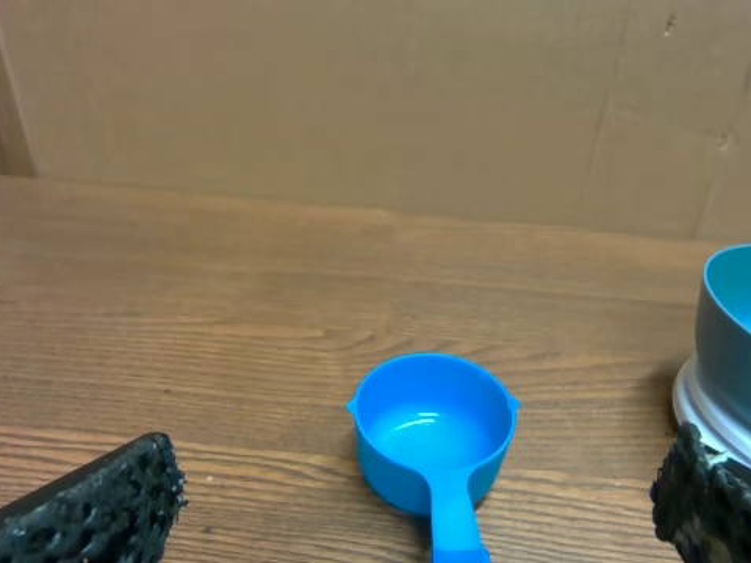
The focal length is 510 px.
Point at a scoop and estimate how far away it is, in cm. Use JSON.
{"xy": [432, 407], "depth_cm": 31.3}
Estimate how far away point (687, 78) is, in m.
0.532
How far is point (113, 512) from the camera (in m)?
0.077
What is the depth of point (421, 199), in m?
0.605
